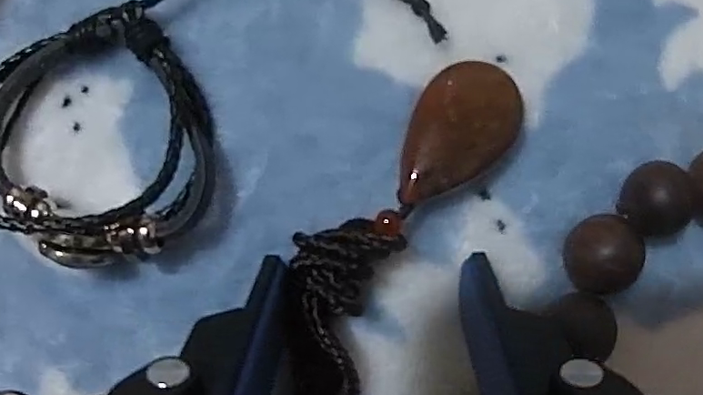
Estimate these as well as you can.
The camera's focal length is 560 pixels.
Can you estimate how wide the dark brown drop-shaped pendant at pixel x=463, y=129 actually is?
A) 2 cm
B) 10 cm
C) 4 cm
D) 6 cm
A
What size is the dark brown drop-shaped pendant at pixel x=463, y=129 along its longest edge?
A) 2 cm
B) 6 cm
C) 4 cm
C
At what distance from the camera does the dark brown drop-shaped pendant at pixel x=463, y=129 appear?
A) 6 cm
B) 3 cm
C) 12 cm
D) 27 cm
C
